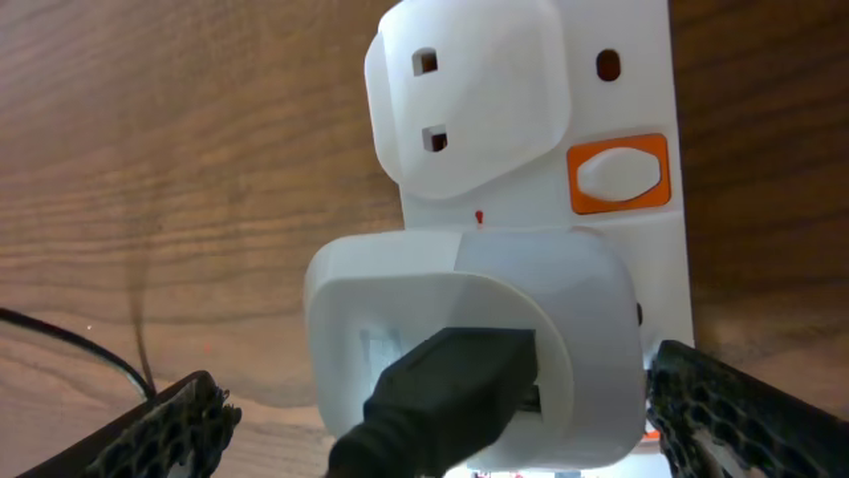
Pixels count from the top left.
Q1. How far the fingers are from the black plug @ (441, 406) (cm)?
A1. 5.1 centimeters

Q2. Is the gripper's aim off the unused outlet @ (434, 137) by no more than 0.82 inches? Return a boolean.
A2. false

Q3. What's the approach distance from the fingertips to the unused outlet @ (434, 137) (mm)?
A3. 36 millimeters

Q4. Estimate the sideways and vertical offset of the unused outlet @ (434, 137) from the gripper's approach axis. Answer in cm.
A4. 0.3 centimeters right; 4.9 centimeters up

